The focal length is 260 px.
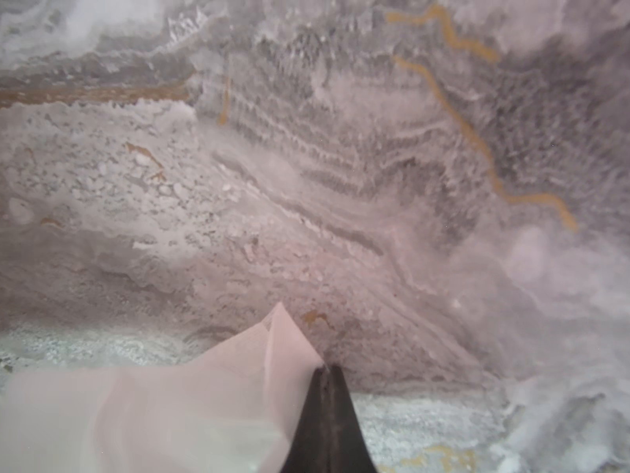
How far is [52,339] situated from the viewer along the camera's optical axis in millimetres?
125

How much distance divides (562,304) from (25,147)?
0.600 ft

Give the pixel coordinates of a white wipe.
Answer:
(151, 409)

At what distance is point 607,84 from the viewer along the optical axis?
5.9 cm

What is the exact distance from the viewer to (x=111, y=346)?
118 mm

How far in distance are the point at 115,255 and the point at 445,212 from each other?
0.385ft

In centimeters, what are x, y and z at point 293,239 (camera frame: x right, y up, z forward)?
(-0.7, -0.1, 8.6)

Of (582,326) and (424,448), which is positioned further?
(424,448)

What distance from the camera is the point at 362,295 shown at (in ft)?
0.28

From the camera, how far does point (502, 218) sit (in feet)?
0.23

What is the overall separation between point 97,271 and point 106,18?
0.267ft

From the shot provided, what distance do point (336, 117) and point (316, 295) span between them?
53 mm

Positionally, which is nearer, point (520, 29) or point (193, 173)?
point (520, 29)

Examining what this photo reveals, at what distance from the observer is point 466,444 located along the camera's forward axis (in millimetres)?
95

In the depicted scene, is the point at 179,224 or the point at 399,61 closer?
the point at 399,61

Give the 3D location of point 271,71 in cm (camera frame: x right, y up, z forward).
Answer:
(-1.2, 4.3, 7.3)

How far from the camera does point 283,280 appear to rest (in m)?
0.09

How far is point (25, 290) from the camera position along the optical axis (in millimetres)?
119
